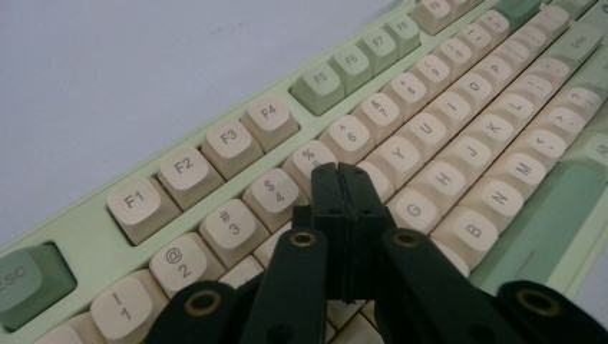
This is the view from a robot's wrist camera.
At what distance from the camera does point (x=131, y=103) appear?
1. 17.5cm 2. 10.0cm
1.

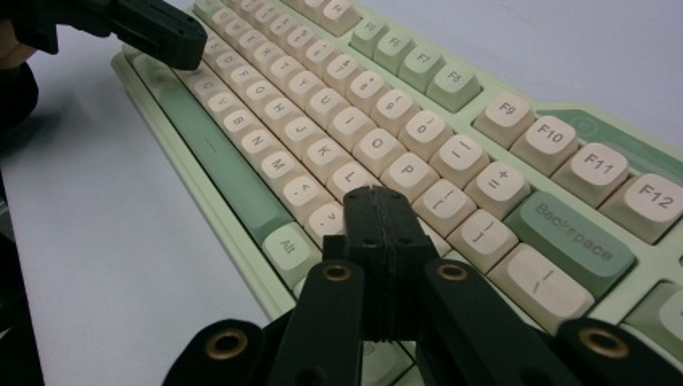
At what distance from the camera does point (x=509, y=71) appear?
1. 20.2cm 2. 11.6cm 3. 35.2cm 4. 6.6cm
1.

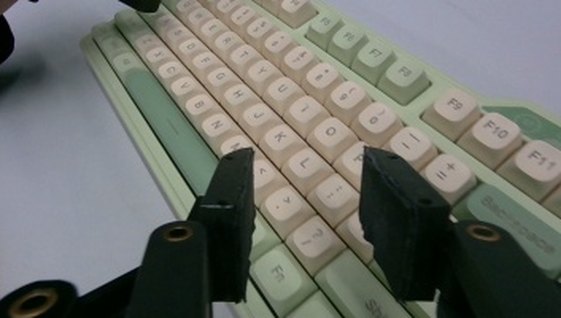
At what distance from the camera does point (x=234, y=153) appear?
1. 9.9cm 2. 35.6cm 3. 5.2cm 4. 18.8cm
1.

